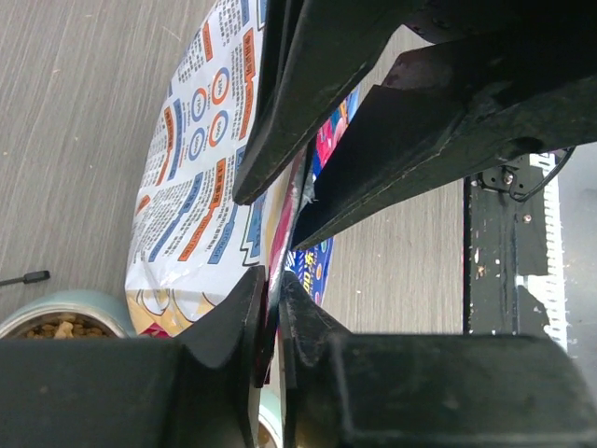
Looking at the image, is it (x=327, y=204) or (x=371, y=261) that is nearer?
(x=327, y=204)

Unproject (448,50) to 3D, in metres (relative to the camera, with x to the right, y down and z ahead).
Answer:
(0.041, -0.047, 0.112)

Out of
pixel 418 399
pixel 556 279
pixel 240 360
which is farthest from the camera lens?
pixel 556 279

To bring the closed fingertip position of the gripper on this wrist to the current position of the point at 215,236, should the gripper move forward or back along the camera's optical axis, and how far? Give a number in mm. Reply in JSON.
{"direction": "forward", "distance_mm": 61}

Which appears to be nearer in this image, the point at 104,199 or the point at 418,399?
the point at 418,399

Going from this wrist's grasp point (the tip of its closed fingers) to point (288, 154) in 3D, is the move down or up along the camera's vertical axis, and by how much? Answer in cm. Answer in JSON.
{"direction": "up", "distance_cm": 3.8}

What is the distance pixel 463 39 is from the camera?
0.358 feet

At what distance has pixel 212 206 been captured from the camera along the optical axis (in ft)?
0.750

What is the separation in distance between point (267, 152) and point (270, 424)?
0.306 metres

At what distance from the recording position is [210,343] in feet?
0.251

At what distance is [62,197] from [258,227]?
0.320 meters

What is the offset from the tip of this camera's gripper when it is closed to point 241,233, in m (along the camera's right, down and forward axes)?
(-0.016, -0.014, 0.043)

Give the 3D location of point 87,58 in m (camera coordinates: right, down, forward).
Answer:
(-0.242, -0.189, 0.445)

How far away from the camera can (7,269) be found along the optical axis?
37.2 centimetres

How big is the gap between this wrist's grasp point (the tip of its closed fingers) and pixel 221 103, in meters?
0.149

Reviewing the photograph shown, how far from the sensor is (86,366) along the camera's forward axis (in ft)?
0.104

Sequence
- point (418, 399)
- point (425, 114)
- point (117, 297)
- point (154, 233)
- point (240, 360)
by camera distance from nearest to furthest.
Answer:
point (418, 399), point (240, 360), point (425, 114), point (154, 233), point (117, 297)

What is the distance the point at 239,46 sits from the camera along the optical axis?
244 mm

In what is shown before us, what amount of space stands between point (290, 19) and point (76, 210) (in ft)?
1.211

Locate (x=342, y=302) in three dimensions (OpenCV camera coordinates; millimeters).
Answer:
(48, 86, 445)

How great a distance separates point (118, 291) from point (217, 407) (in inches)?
15.06

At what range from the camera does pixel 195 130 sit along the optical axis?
0.283 metres

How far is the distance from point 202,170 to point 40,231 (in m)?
0.239

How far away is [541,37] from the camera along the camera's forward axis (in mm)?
85

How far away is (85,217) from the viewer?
1.318ft

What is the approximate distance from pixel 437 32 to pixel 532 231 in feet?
1.559

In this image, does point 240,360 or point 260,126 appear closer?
point 240,360
